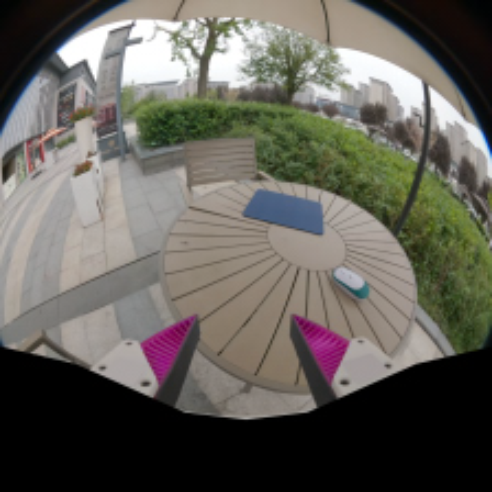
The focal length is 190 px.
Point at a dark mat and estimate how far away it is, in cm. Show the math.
Pixel: (284, 211)
Edges: (251, 202), (321, 219)
Span in pixels = sqrt((321 - 251)**2 + (219 - 202)**2) = 72 px
Actual span ~ 24.9 cm
Depth = focal length * actual span / span in pixels = 190 * 24.9 / 72 = 65.7 cm
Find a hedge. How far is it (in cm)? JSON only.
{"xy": [330, 143], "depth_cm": 214.6}
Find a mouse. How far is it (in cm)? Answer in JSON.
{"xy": [352, 280], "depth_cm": 38.5}
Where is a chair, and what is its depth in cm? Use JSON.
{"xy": [220, 161], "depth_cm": 112.7}
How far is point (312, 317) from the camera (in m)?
0.345
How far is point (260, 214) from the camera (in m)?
0.603
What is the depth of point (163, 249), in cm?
45.4
